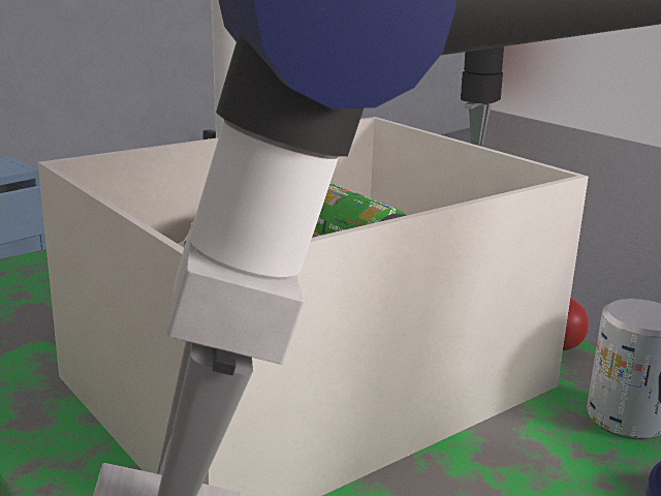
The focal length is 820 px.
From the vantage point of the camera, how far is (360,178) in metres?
0.978

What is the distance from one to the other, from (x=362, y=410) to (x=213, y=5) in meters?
0.594

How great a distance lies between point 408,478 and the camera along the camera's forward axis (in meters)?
0.680

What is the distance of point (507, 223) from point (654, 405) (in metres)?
0.213

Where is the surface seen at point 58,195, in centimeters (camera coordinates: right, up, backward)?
(-23.6, 4.5, -71.3)

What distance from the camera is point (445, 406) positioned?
72.3cm

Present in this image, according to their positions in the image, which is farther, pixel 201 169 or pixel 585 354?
pixel 585 354

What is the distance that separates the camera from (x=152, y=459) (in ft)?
2.154

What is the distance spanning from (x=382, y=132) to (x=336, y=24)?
60.4cm

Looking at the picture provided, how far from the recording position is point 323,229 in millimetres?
760

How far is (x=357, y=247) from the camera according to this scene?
0.598 meters

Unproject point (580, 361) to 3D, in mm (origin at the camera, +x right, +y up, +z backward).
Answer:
(269, -121, -881)

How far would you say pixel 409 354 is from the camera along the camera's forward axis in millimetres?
671

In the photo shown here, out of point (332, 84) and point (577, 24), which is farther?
point (577, 24)

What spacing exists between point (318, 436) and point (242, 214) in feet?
0.942

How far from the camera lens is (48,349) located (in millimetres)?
869

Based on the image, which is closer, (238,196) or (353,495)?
(238,196)
